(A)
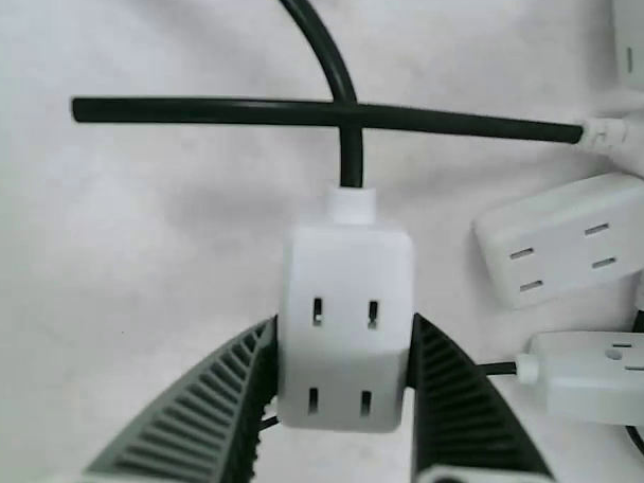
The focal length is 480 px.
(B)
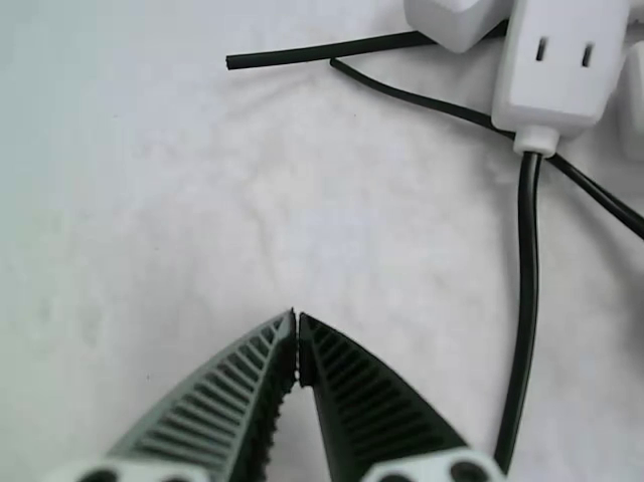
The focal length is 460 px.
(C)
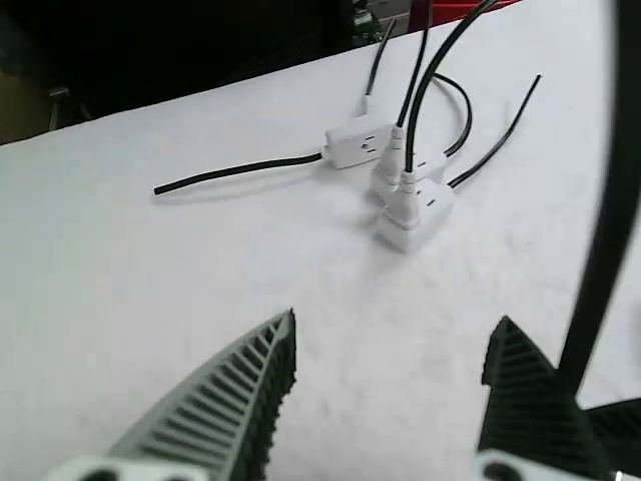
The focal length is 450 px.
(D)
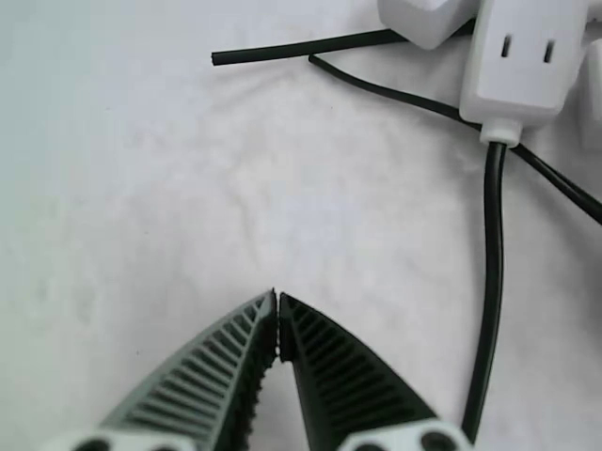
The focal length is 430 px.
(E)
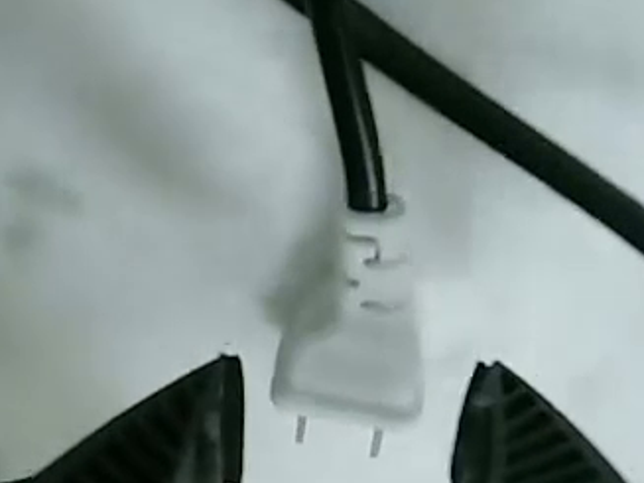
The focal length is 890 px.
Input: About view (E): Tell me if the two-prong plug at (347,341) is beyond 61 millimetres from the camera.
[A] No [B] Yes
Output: B
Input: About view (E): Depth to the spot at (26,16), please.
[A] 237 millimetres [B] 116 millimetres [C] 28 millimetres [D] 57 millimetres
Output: B
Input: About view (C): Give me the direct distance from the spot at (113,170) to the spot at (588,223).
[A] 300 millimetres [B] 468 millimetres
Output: A
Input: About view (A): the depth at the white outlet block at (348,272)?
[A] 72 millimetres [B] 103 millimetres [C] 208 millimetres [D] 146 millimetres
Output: B
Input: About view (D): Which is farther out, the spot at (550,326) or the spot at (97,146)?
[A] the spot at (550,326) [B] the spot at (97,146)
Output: B
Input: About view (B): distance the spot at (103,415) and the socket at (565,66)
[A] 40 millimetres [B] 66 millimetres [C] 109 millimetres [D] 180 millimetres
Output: D
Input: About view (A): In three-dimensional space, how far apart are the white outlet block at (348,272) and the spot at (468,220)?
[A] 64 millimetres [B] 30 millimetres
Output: A
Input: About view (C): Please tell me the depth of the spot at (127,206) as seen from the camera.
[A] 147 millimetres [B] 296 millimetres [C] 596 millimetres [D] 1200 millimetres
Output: B
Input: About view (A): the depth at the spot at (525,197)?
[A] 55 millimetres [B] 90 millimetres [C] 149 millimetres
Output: C
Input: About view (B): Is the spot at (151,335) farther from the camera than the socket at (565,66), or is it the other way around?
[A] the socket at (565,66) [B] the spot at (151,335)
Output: B
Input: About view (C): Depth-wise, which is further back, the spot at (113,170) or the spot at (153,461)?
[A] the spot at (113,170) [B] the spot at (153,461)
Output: A
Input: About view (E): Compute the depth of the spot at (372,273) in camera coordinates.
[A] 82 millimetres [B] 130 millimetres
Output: B
